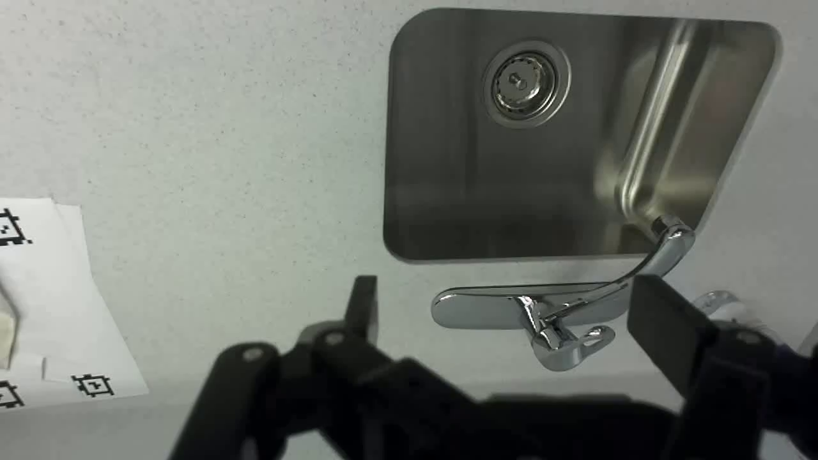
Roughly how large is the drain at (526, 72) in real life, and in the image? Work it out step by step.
True span ≈ 10.7 cm
Edge pixels: (526, 41), (526, 127)
Span in pixels = 127 - 41 = 86 px
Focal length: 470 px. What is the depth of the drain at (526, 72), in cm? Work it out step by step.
Depth = focal length · true span / span in pixels = 470 · 10.7 / 86 = 58.5 cm
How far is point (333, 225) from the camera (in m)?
0.495
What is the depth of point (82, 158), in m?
0.423
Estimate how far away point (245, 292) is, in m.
0.532
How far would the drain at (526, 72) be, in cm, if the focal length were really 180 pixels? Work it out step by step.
Depth = focal length · true span / span in pixels = 180 · 10.7 / 86 = 22.4 cm
